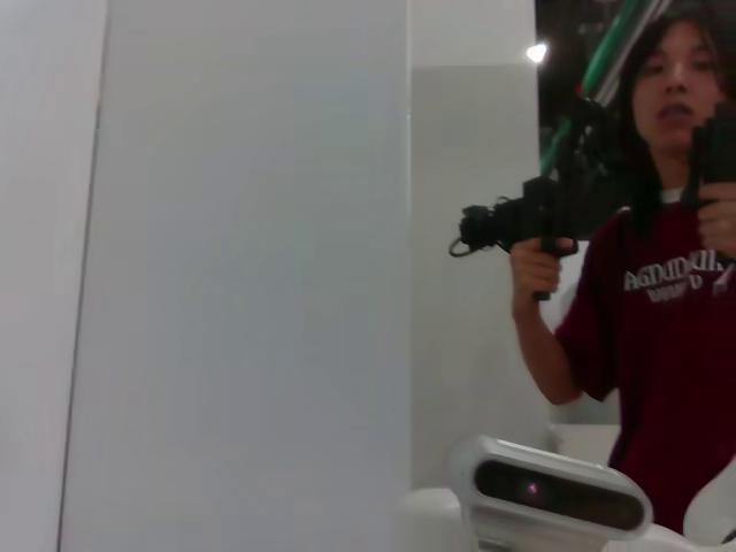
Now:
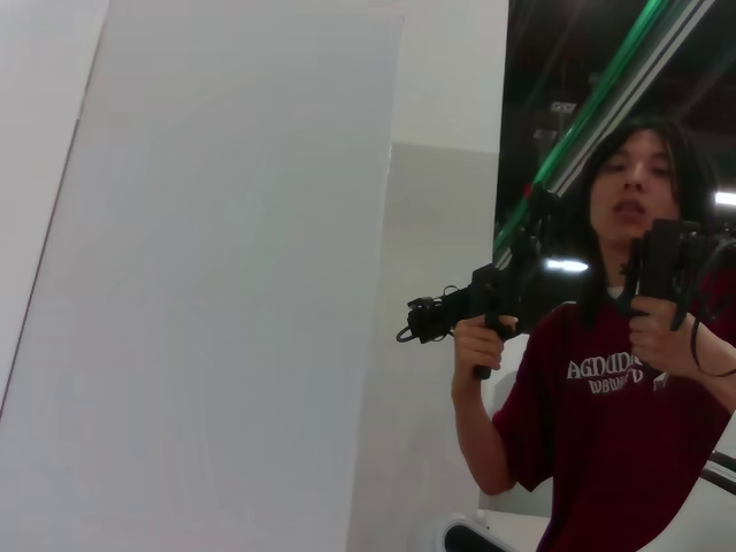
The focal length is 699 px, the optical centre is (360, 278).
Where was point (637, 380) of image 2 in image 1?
[696, 285]
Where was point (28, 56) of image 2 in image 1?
[35, 57]
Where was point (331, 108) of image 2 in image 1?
[342, 54]
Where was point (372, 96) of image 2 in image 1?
[381, 33]
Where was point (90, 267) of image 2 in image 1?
[133, 251]
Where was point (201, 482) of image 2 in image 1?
[268, 440]
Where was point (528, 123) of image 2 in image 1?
[570, 18]
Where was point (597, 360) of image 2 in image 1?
[654, 268]
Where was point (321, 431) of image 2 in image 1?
[375, 380]
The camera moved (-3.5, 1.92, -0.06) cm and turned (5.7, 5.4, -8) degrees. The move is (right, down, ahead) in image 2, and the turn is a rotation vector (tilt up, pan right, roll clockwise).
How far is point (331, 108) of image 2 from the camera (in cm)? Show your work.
Same point in image 1: (342, 54)
Lens distortion: small
With the camera's turn undone = (342, 54) rotated by (-5.7, -5.4, 8) degrees = (303, 123)
Disparity in x = 303 - 331 = -28 px
Pixels from centre = 303 - 360 = -57 px
Depth = (focal length * move right - pixels from centre * move ahead) / disparity = (699 * (-3.5) - (-57) * (-0.06)) / (-28) = (-2446.5 - 3.42) / (-28) = -2449.92 / (-28) = 87.5 cm
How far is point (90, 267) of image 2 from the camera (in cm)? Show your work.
Same point in image 1: (133, 251)
Lens distortion: small
With the camera's turn undone = (133, 251) rotated by (-5.7, -5.4, 8) degrees = (59, 284)
Disparity in x = 59 - 90 = -31 px
Pixels from centre = 59 - 360 = -301 px
Depth = (focal length * move right - pixels from centre * move ahead) / disparity = (699 * (-3.5) - (-301) * (-0.06)) / (-31) = (-2446.5 - 18.06) / (-31) = -2464.56 / (-31) = 79.5 cm
